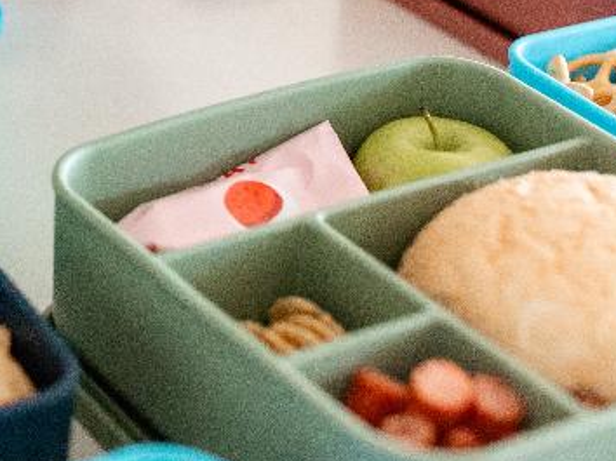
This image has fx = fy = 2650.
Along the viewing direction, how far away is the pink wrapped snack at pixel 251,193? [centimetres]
93.1 centimeters
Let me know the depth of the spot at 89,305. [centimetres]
89.5 centimeters
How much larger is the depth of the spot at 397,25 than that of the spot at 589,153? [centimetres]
21.5 centimeters
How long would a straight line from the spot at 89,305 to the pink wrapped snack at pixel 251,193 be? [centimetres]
7.6 centimeters
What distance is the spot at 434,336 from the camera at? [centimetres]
84.9 centimeters
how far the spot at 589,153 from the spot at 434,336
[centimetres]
12.6 centimeters
